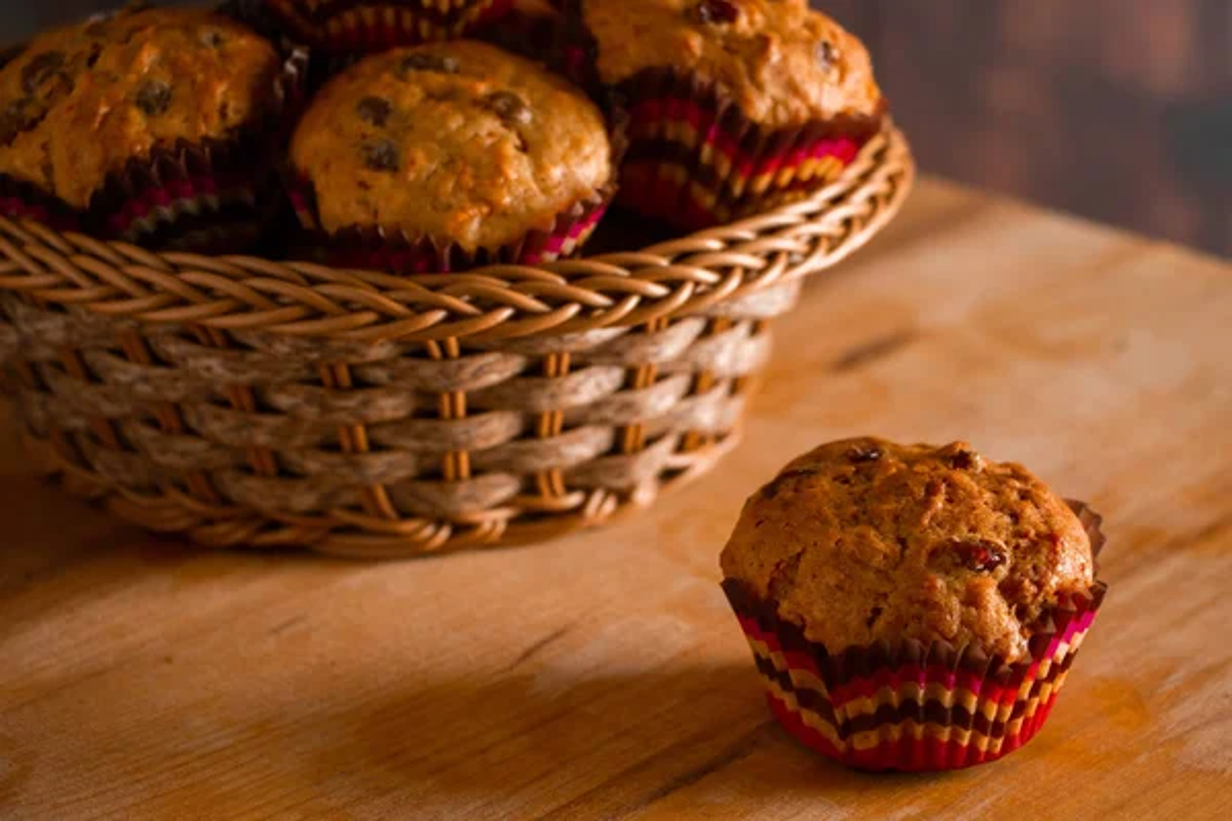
Tell me the distance from the viewpoint to the single muffin on board at (x=912, y=600).
[A] 42.8 cm
[B] 21.8 cm
A
Compute the depth of the spot at (x=898, y=540) in camera coordinates.
[A] 11.6 cm
[B] 22.6 cm
[C] 43.7 cm
[D] 6.0 cm
C
How far is the spot at (x=99, y=635) from me, looking through this camera?
[A] 49.6 cm
[B] 23.0 cm
A
please estimate depth for the pleated paper liner at (x=912, y=688)
[A] 12.4 cm
[B] 23.0 cm
[C] 42.9 cm
[D] 6.6 cm
C
Estimate how far from the lens the spot at (x=31, y=214) is.
[A] 74.0 cm
[B] 49.2 cm
B
What's the length of the vector from the single muffin on board at (x=912, y=600) to the pleated paper liner at (x=912, y=688) (cm)?
1.6 cm.
What's the spatial distance between the spot at (x=898, y=540) and the spot at (x=99, y=635)?
[A] 31.4 cm
[B] 17.2 cm
B
Straight-line distance, the spot at (x=1196, y=464) to the spot at (x=31, y=214)?
[A] 40.1 cm
[B] 27.3 cm
B
